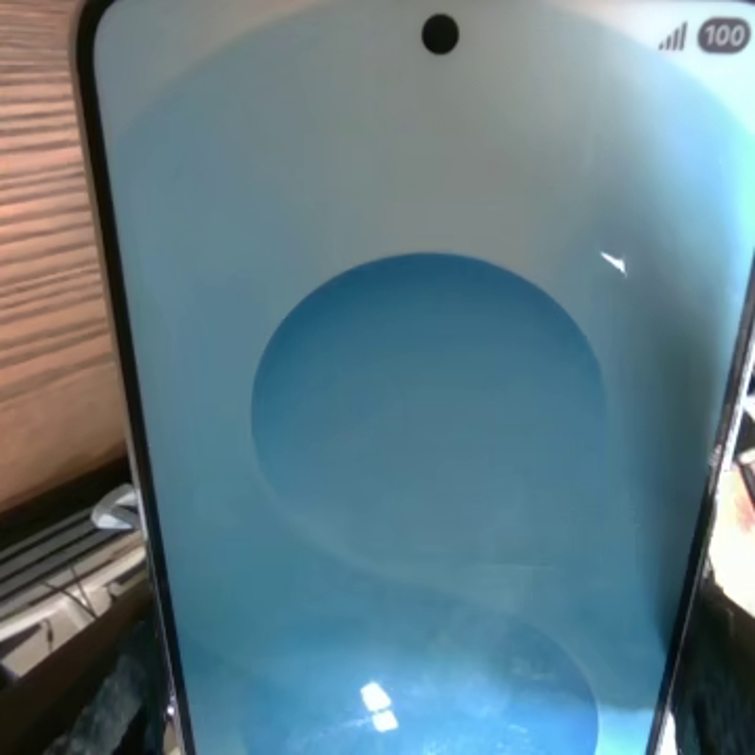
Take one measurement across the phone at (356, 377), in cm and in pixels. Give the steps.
Actual size: about 7.3 cm
Edge pixels: (124, 377), (747, 377)
Size in the image = 747 - 124 = 623 px
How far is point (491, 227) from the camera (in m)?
0.07
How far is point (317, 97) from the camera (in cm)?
6.9
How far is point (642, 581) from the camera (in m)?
0.09
